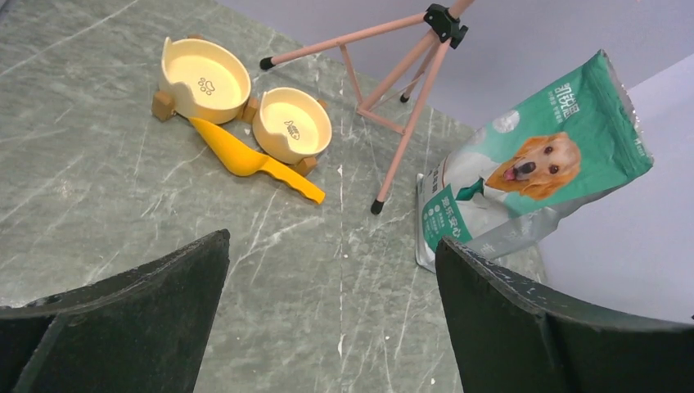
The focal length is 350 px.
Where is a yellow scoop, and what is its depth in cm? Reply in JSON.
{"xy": [244, 161], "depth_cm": 49.7}
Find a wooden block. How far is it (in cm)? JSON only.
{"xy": [162, 100], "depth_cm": 46.8}
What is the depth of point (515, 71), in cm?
81.3
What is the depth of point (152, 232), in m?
0.437
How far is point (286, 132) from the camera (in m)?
0.586
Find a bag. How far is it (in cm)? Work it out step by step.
Position in the image: (560, 151)
Endpoints: (416, 243), (632, 106)
Size in pixels = sqrt((632 - 416)^2 + (243 - 106)^2) = 256 px
Physical size: about 37.7 cm
Distance = focal length * physical size / size in pixels = 350 * 37.7 / 256 = 51.5 cm
